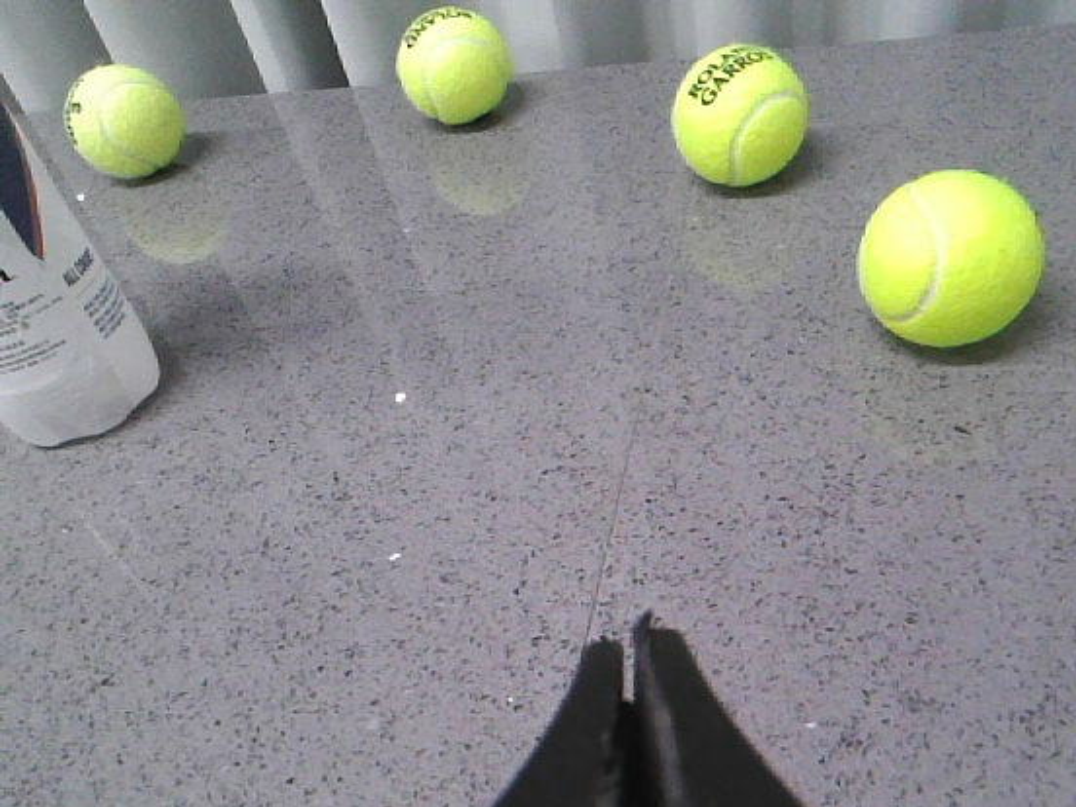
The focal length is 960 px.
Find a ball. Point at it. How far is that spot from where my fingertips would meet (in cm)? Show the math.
Where the fingertips would meet: pixel (642, 708), depth: about 11.7 cm
Ball: pixel (950, 254), depth: about 34.8 cm
Forward = object depth - fingertip depth = 34.8 - 11.7 = 23.1 cm
Right of the fingertips: about 11.7 cm
Down from the fingertips: about -10.1 cm
Total distance = sqrt(forward^2 + right^2 + down^2) = sqrt(23.1^2 + 11.7^2 + (-10.1)^2) = 27.8 cm
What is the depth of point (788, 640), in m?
0.301
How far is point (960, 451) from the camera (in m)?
0.347
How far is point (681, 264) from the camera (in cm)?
46.1
